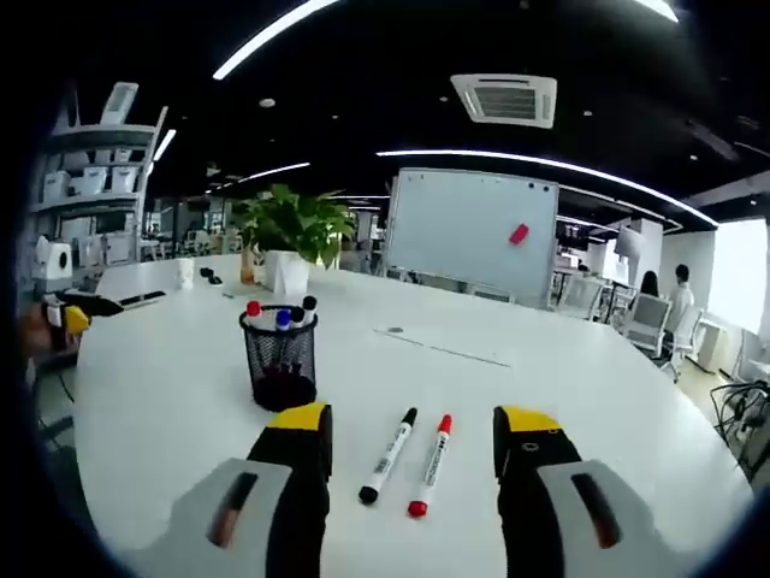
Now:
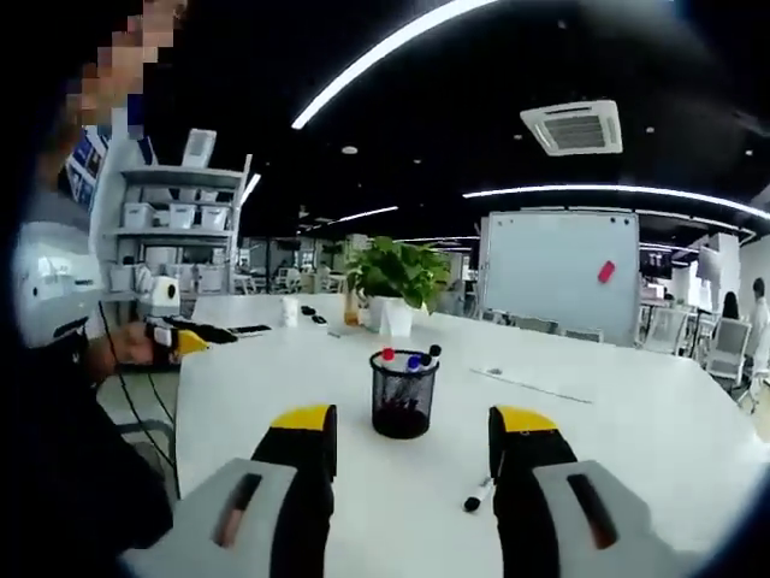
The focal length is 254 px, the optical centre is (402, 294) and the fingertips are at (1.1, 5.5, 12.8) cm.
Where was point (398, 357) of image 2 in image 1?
[267, 313]
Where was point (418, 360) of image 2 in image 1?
[288, 315]
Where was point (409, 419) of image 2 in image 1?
[294, 387]
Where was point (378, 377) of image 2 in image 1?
[249, 338]
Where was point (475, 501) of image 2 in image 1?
[372, 492]
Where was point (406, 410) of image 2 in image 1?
[290, 375]
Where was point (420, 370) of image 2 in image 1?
[292, 327]
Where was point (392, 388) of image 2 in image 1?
[268, 350]
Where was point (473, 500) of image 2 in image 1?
[369, 490]
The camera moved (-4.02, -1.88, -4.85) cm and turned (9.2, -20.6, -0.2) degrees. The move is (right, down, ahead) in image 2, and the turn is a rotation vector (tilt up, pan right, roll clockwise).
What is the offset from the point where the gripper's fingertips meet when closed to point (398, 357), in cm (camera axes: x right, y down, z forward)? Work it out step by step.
Match in image 1: (267, 313)
Lens distortion: too large to triangulate
Depth ≈ 29.5 cm
Right of the camera ≈ -0.5 cm
Down from the camera ≈ 7.5 cm
Offset = (right, down, depth) − fingertips = (-0.5, 7.5, 29.5) − (1.1, 5.5, 12.8) = (-1.6, 2.0, 16.7) cm
Between the fingers? no
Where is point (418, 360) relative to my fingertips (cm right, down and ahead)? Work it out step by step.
Match in image 1: (288, 315)
Lens distortion: too large to triangulate
Depth ≈ 28.0 cm
Right of the camera = (x − centre x) × depth ÷ focal length = (418 − 402) × 28.0 ÷ 254 = 1.8 cm
Down from the camera = (y − centre y) × depth ÷ focal length = (360 − 294) × 28.0 ÷ 254 = 7.3 cm
Offset = (right, down, depth) − fingertips = (1.8, 7.3, 28.0) − (1.1, 5.5, 12.8) = (0.7, 1.8, 15.2) cm
Between the fingers? no
